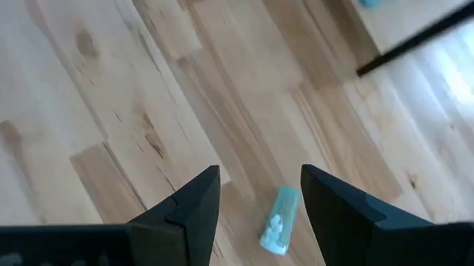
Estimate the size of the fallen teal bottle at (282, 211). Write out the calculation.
Real size: about 6.8 cm
Edges: (272, 252), (288, 188)
Size in the image = sqrt((288 - 272)^2 + (252 - 188)^2) = 66 px
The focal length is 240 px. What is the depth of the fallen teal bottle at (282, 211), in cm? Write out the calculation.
Depth = focal length * real size / size in the image = 240 * 6.8 / 66 = 24.7 cm
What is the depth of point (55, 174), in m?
0.240
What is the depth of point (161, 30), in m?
0.267
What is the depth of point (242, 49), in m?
0.275
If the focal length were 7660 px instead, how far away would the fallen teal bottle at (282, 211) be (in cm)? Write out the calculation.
Depth = focal length * real size / size in the image = 7660 * 6.8 / 66 = 789.2 cm
